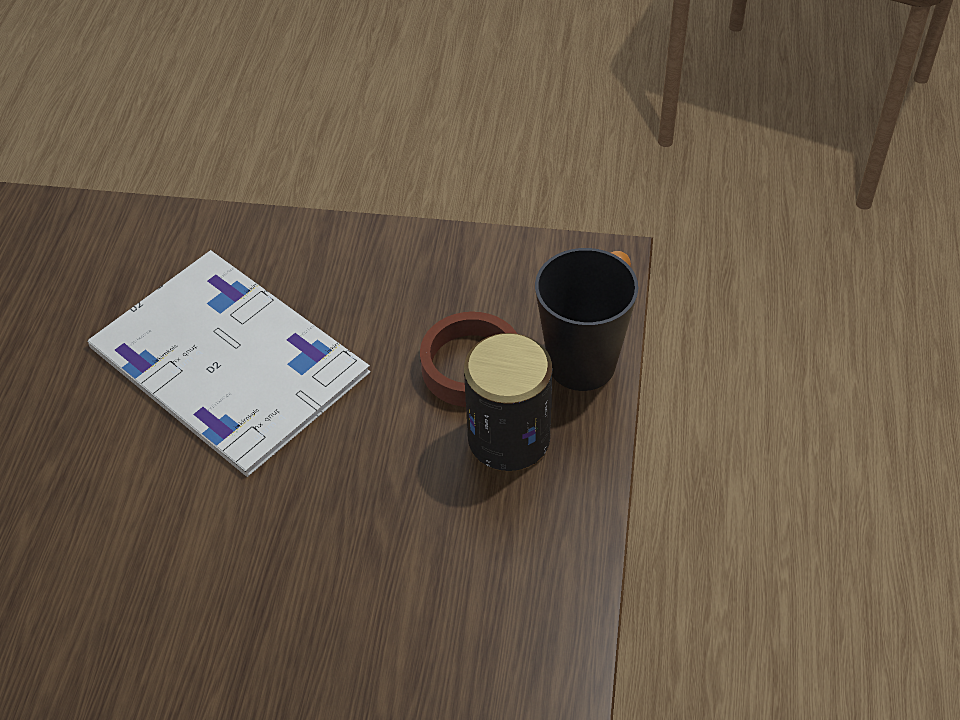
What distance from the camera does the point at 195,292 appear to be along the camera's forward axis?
126.8 cm

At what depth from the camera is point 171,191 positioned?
2.371m

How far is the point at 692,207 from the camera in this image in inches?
90.97

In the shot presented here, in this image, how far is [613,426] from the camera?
1168 millimetres

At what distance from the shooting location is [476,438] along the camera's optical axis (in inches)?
44.06

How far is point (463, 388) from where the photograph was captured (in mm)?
1169

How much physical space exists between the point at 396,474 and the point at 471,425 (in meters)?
0.085

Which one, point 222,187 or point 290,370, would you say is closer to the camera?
point 290,370

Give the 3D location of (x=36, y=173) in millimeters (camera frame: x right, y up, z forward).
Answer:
(-830, 349, 2411)

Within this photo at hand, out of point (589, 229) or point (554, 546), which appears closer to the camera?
point (554, 546)

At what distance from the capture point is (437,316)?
1.254 meters

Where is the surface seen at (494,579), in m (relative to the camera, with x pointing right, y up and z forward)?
(0.012, -0.183, 1.075)

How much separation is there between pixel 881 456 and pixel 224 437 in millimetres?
1173

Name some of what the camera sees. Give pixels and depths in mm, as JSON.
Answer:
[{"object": "can", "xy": [508, 401], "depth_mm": 1056}, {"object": "cup", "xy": [585, 299], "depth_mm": 1193}]

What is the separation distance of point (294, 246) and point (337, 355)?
6.38 inches

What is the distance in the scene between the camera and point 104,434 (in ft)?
3.862

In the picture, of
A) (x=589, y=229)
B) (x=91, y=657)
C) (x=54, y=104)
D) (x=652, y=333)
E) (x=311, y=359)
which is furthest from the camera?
(x=54, y=104)

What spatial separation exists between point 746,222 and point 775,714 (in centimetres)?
91.5
